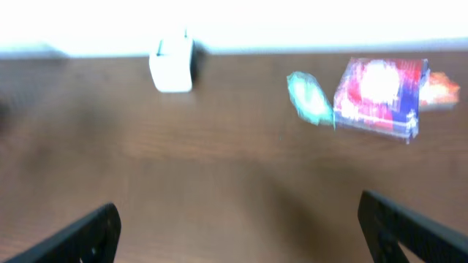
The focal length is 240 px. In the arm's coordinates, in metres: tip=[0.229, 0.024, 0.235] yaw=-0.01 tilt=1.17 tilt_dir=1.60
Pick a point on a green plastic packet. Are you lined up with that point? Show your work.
Green plastic packet: at (309, 101)
Going straight down, the gripper lands: below the picture
Gap right in the picture ≈ 0.120 m
Gap up in the picture ≈ 0.293 m
Picture right, in the arm's axes = (cos(yaw), sin(yaw)) = (cos(-0.01), sin(-0.01)) = (1.000, -0.010)
Picture up, in the arm's axes = (-sin(yaw), cos(yaw)) = (0.010, 1.000)
Move = gap right · picture right + gap up · picture up = 0.120 · (1.000, -0.010) + 0.293 · (0.010, 1.000) = (0.123, 0.292) m
New position = tip + move = (0.229, 0.024) + (0.123, 0.292) = (0.352, 0.316) m
Distance to move = √(0.123² + 0.292²) = 0.317 m
Lined up (within 0.02 m)? 0.317 ≥ 0.02, so no
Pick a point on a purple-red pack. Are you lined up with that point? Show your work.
Purple-red pack: at (376, 104)
Going straight down, the gripper lands: below the picture
Gap right in the picture ≈ 0.216 m
Gap up in the picture ≈ 0.254 m
Picture right, in the arm's axes = (cos(yaw), sin(yaw)) = (cos(-0.01), sin(-0.01)) = (1.000, -0.010)
Picture up, in the arm's axes = (-sin(yaw), cos(yaw)) = (0.010, 1.000)
Move = gap right · picture right + gap up · picture up = 0.216 · (1.000, -0.010) + 0.254 · (0.010, 1.000) = (0.219, 0.252) m
New position = tip + move = (0.229, 0.024) + (0.219, 0.252) = (0.448, 0.276) m
Distance to move = √(0.219² + 0.252²) = 0.334 m
Lined up (within 0.02 m)? 0.334 ≥ 0.02, so no
